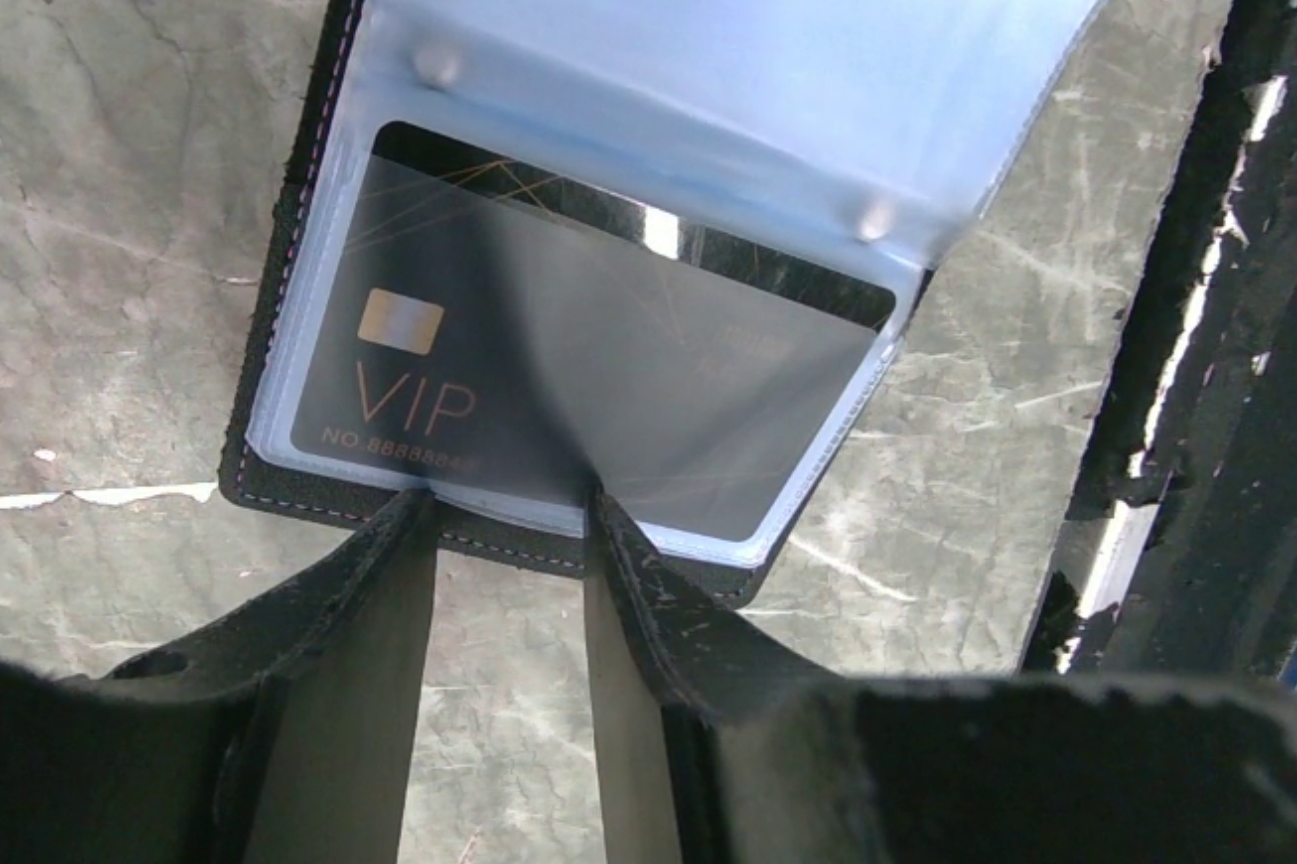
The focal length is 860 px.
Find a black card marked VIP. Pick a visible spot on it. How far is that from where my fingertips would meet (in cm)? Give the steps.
Where the fingertips would meet: pixel (508, 509), depth ≈ 14.9 cm
Black card marked VIP: pixel (573, 344), depth ≈ 13.4 cm
Forward = object depth - fingertip depth = 13.4 - 14.9 = -1.5 cm
Right of the fingertips ≈ 1.1 cm
Down from the fingertips ≈ -2.7 cm
Straight-line distance = √(forward² + right² + down²) = √((-1.5)² + 1.1² + (-2.7)²) = 3.3 cm
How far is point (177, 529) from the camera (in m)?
0.152
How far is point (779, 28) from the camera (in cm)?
11.7
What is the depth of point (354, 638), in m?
0.083
